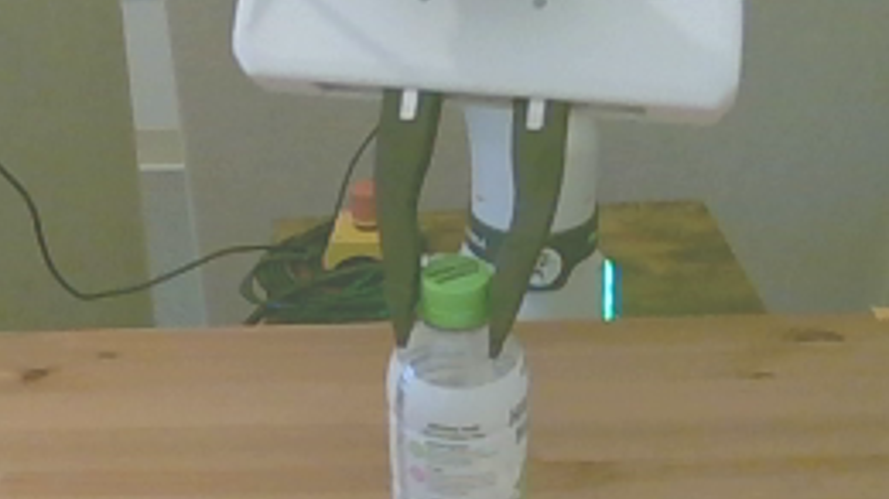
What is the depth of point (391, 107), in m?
0.54
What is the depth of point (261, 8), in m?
0.54
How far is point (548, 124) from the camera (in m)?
0.52
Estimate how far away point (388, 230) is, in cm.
53.6
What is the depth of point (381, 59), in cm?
53.2
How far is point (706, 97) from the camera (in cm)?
50.8
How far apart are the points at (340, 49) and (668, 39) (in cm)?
12.7
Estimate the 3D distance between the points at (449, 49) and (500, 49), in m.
0.02
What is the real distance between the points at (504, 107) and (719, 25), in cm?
8.5
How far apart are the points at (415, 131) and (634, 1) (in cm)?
9.6
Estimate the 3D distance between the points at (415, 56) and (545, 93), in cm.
5.3
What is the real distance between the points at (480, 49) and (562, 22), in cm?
3.3
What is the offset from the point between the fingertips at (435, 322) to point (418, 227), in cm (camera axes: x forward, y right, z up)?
-0.2, -0.7, 3.8
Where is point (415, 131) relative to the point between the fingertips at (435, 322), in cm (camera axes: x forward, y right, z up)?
-0.9, -0.9, 7.6
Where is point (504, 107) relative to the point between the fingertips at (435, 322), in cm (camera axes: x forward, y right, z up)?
-1.7, 2.5, 8.3
